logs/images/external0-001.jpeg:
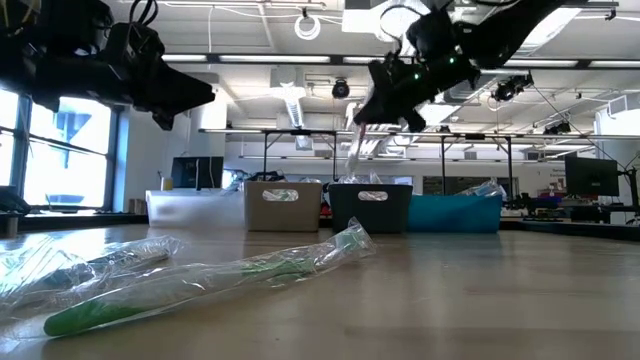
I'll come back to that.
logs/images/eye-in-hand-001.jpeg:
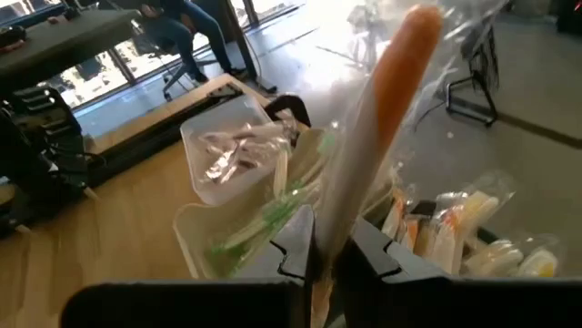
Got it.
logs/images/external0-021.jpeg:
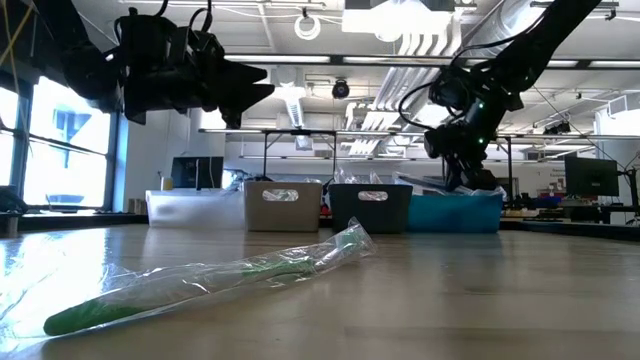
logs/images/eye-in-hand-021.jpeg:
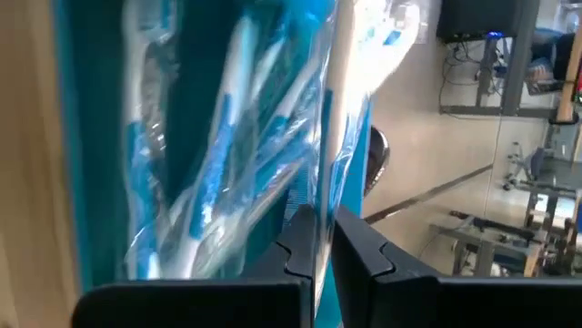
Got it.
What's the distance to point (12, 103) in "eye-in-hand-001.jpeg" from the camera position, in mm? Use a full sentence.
From where the picture was taken, point (12, 103) in "eye-in-hand-001.jpeg" is about 278 mm away.

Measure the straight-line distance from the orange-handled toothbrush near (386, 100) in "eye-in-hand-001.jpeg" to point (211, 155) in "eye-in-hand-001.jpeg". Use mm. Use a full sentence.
The 3D distance between the orange-handled toothbrush near (386, 100) in "eye-in-hand-001.jpeg" and point (211, 155) in "eye-in-hand-001.jpeg" comes to 361 mm.

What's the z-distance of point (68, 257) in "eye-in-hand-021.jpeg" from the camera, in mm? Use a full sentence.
Point (68, 257) in "eye-in-hand-021.jpeg" appears at a camera distance of 124 mm.

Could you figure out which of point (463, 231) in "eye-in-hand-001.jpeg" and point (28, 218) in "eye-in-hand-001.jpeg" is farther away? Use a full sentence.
Looking at point (463, 231) in "eye-in-hand-001.jpeg" and point (28, 218) in "eye-in-hand-001.jpeg", the one further back is point (28, 218) in "eye-in-hand-001.jpeg".

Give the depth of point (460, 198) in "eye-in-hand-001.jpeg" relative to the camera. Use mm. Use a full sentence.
From where the picture was taken, point (460, 198) in "eye-in-hand-001.jpeg" is about 209 mm away.

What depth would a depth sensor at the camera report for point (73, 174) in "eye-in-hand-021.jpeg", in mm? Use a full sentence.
The distance from the camera to point (73, 174) in "eye-in-hand-021.jpeg" is 120 mm.

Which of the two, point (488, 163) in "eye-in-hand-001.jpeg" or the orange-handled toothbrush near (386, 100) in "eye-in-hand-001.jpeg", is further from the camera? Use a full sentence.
Comparing point (488, 163) in "eye-in-hand-001.jpeg" with the orange-handled toothbrush near (386, 100) in "eye-in-hand-001.jpeg", the object at greater depth is point (488, 163) in "eye-in-hand-001.jpeg".

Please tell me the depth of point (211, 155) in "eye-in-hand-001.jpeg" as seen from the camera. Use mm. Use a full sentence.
Point (211, 155) in "eye-in-hand-001.jpeg" sits 395 mm from the camera.

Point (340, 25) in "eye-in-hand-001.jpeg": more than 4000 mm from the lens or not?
no

